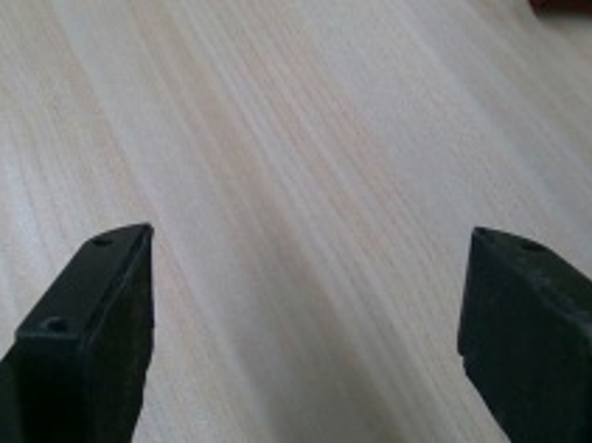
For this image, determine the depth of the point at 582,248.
14 cm.
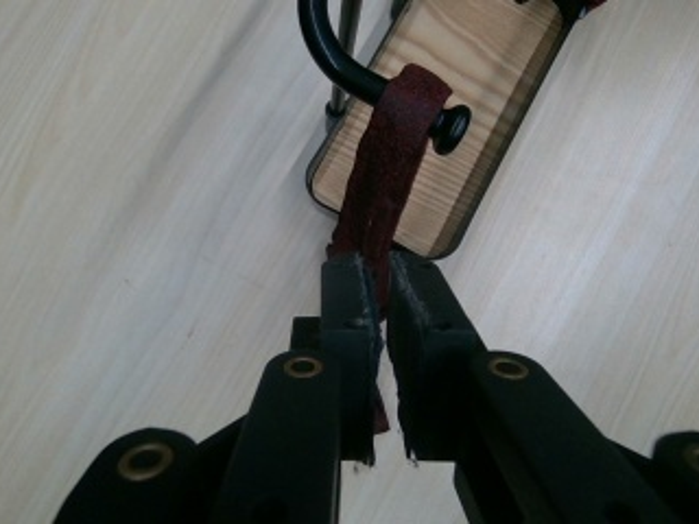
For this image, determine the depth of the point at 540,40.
31 cm.
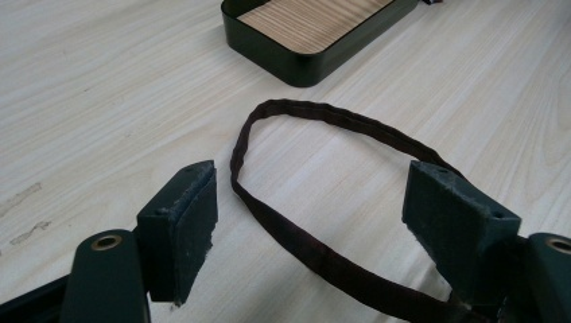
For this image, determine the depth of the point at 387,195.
18 cm.
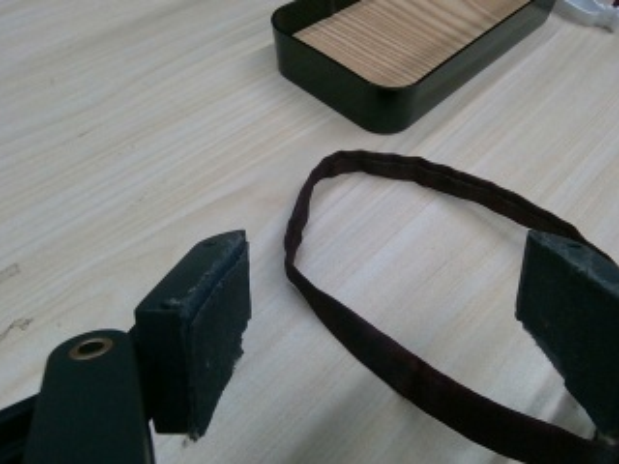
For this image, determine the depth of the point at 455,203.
20 cm.
